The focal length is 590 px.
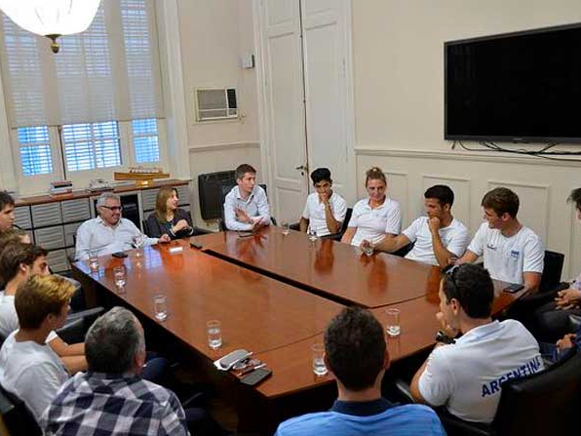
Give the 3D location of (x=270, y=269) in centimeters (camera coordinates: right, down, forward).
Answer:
(-13, 33, 376)

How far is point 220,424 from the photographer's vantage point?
3.23 m

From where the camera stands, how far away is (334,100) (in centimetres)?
612

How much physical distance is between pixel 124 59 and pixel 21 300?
4.85 m

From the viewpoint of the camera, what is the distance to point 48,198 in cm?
603

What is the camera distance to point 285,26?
6.55 meters

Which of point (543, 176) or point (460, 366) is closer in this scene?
point (460, 366)

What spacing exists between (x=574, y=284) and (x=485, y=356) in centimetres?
156

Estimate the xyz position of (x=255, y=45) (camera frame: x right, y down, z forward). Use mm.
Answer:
(-407, -2034, 7014)

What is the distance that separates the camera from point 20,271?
121 inches

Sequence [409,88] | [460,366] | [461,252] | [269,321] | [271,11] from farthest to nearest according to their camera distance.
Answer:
[271,11], [409,88], [461,252], [269,321], [460,366]

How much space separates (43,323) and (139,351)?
67 centimetres

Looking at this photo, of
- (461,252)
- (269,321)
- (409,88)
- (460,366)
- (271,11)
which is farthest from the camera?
(271,11)

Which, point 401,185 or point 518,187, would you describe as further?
point 401,185

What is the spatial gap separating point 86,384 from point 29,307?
0.69m

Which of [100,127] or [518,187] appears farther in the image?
[100,127]

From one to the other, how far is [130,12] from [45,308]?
202 inches

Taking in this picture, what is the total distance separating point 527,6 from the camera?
4337 mm

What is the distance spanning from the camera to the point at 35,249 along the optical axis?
3.14 metres

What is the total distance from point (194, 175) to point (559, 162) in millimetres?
4223

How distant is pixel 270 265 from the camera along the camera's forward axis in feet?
12.6

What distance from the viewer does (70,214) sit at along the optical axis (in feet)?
20.0

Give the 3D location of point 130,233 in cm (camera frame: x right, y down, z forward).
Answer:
(-127, 12, 474)
